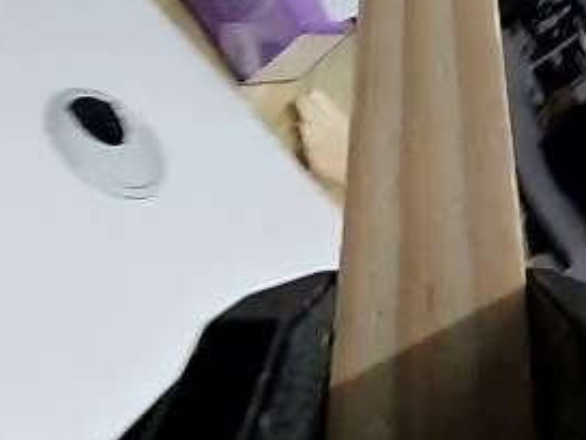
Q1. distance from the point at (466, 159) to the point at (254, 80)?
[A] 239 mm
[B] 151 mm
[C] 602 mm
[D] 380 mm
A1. D

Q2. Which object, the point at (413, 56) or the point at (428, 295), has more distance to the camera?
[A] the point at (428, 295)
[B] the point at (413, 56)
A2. B

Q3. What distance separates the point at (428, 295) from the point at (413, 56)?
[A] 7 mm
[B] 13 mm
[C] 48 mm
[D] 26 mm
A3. C

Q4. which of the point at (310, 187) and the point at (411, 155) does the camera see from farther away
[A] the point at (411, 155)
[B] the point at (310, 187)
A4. B

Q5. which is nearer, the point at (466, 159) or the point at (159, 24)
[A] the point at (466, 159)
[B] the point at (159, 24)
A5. A

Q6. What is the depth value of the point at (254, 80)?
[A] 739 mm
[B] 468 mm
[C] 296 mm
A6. B

